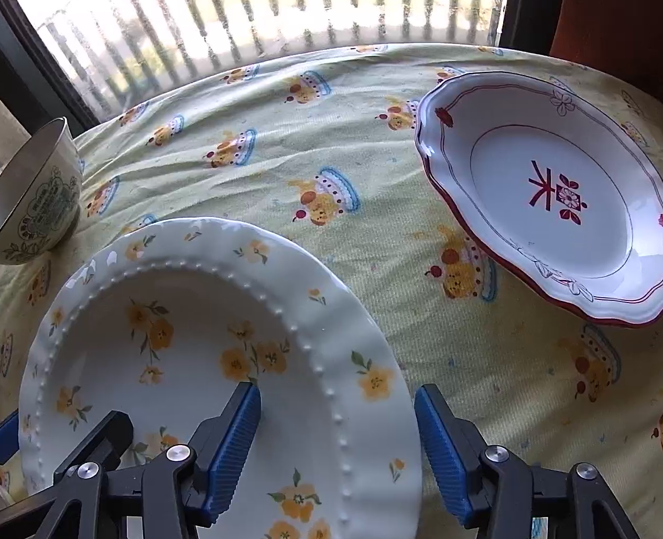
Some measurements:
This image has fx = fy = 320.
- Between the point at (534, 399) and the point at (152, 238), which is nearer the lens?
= point at (534, 399)
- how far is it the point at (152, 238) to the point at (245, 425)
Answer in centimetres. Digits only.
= 9.3
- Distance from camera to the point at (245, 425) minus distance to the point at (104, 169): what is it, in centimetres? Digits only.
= -12.7
